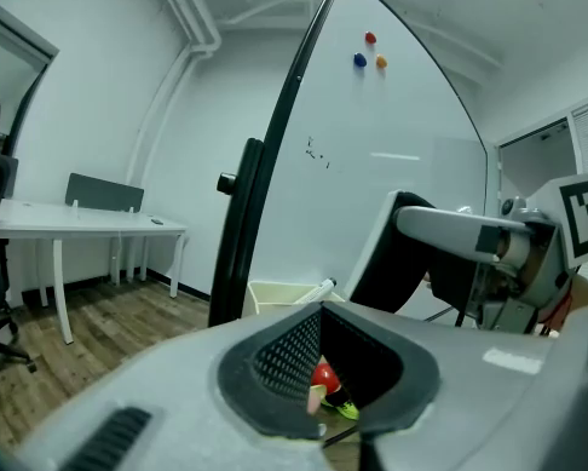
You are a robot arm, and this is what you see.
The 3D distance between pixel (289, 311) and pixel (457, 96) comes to 95.9cm.
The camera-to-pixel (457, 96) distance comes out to 44.1cm.
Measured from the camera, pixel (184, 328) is 140.1cm away.
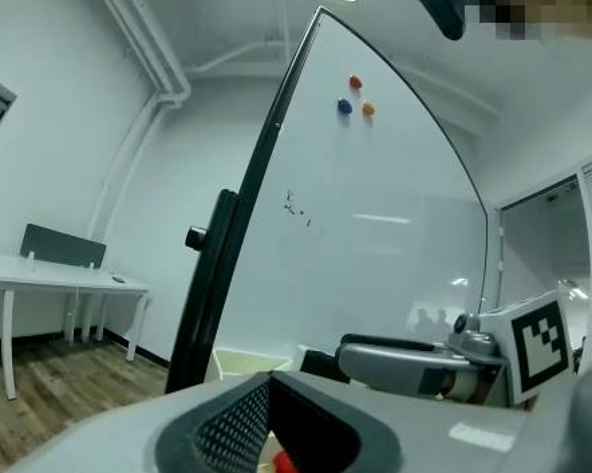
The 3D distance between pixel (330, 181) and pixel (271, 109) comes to 12.8cm.
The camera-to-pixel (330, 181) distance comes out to 29.5cm.
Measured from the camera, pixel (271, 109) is 26.2cm away.
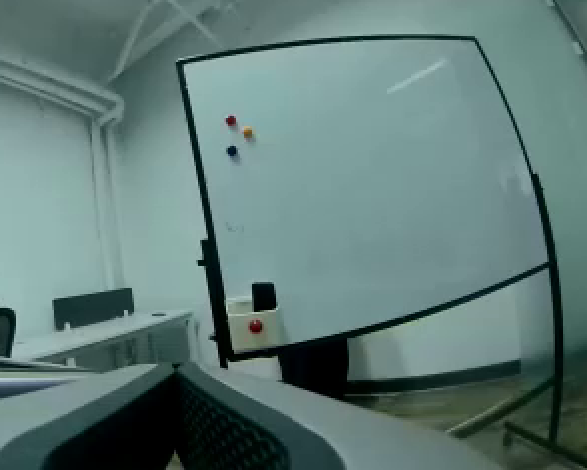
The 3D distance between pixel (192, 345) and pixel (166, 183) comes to 146.6cm.
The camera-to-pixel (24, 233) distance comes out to 167.4cm.
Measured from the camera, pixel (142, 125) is 254.7cm away.
